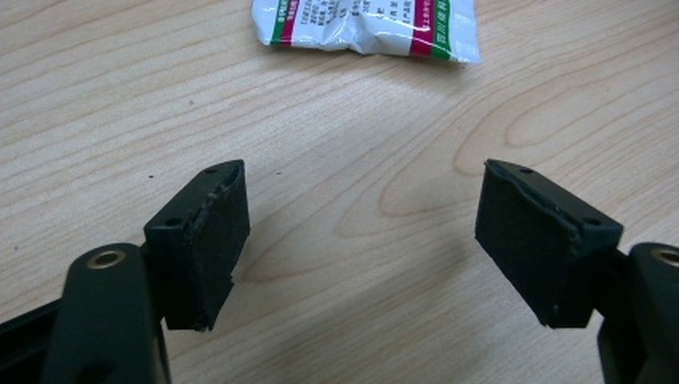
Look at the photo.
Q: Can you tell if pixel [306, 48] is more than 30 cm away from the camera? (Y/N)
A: N.
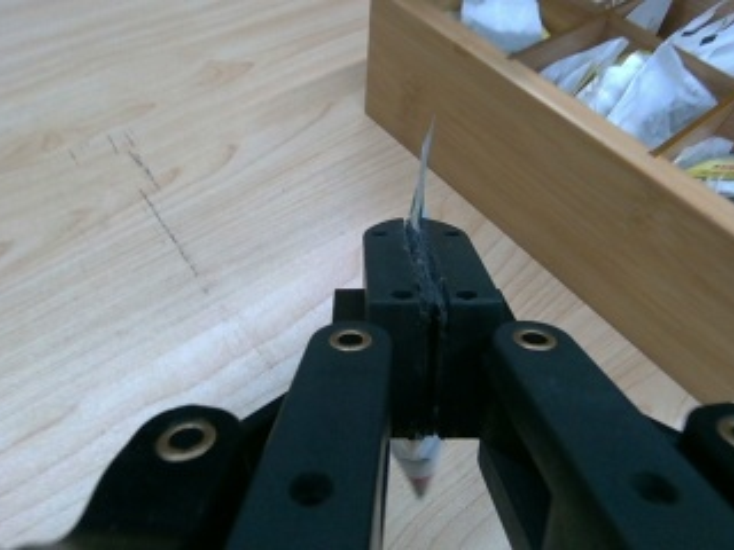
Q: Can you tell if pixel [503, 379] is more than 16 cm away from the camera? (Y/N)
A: N.
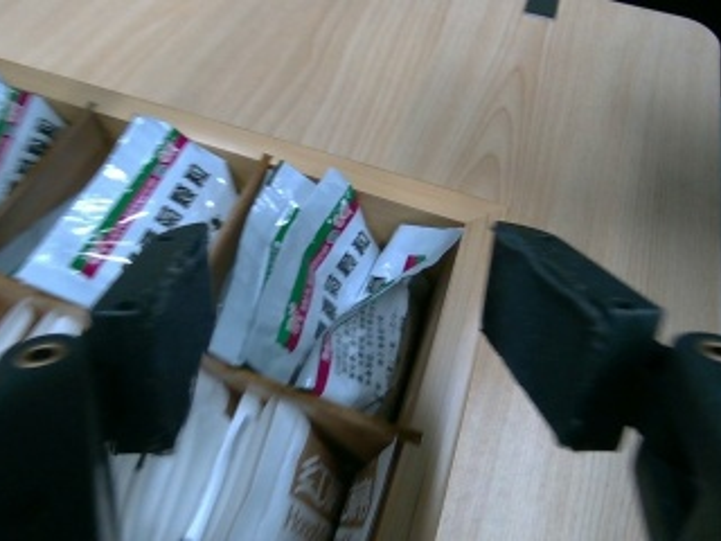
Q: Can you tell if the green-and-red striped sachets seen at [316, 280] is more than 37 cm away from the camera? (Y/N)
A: N.
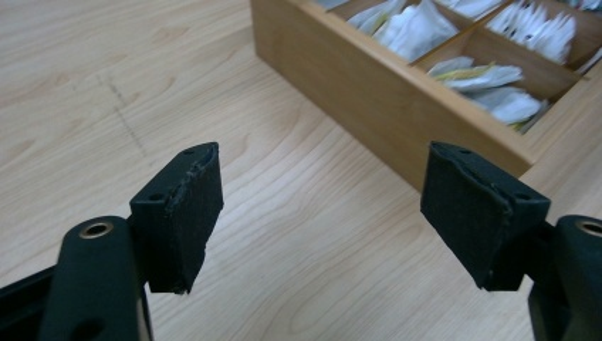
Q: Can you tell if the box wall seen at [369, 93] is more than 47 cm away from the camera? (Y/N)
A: N.
